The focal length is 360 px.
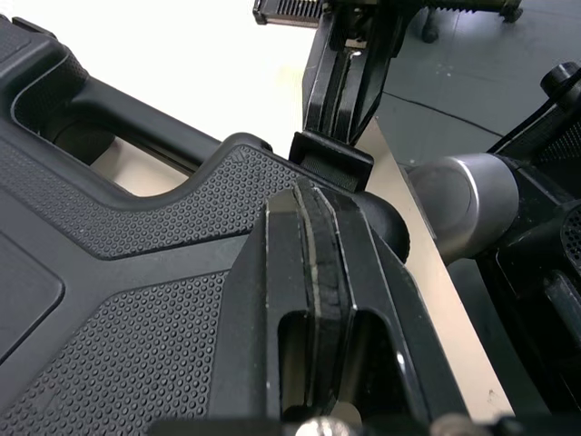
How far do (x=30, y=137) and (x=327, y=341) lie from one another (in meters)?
0.120

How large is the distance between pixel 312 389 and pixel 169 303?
0.038 metres

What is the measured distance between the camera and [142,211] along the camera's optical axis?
0.099 meters

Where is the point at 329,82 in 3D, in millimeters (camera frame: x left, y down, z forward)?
(-15, -53, 139)

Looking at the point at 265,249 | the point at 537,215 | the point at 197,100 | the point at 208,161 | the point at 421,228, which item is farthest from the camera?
the point at 537,215

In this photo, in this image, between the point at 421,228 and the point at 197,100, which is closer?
the point at 421,228

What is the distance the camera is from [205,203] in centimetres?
10.0

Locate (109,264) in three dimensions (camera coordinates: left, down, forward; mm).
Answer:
(45, 12, 88)

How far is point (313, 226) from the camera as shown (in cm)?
7.5

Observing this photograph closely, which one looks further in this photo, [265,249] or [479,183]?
[479,183]

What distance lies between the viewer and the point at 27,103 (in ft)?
0.433

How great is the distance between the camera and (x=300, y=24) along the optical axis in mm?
158

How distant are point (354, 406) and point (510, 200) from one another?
11.75 inches

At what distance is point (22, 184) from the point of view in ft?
0.344

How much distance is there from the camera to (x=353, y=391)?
0.062 meters

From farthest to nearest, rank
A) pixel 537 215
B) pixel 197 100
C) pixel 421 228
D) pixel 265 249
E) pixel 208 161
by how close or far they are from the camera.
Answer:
pixel 537 215
pixel 197 100
pixel 421 228
pixel 208 161
pixel 265 249

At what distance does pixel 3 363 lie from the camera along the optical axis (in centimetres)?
7.7

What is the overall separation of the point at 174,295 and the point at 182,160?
0.074 metres

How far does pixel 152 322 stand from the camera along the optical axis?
0.082 m

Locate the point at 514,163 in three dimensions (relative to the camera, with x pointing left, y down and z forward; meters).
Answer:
(-0.203, -0.048, 0.321)

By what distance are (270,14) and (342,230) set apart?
0.429 feet

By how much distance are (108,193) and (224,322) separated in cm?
6.4

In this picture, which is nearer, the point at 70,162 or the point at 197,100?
the point at 70,162
